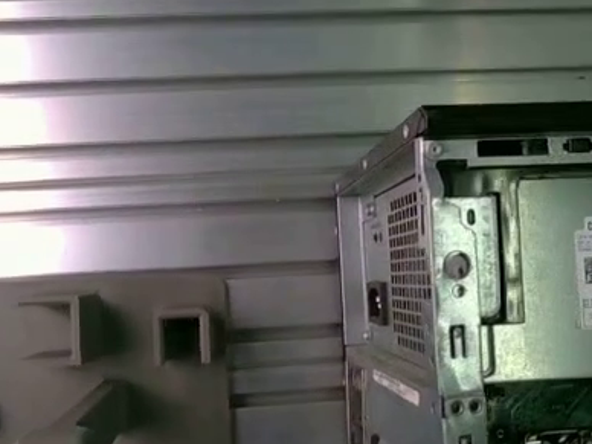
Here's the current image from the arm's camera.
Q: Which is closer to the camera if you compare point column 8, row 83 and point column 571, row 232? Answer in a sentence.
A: Point column 571, row 232 is closer.
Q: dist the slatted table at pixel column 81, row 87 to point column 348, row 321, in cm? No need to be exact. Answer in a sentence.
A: It's about 22 centimetres.
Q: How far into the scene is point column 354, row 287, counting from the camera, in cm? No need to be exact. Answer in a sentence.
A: Its depth is about 37 centimetres.
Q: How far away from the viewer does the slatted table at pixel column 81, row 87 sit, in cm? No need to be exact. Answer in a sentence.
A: It's 37 centimetres away.
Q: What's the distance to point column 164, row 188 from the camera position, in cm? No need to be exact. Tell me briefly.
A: 37 centimetres or so.
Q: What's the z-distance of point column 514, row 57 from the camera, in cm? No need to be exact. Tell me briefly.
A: About 41 centimetres from the camera.
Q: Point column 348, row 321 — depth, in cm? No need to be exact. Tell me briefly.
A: Roughly 37 centimetres.
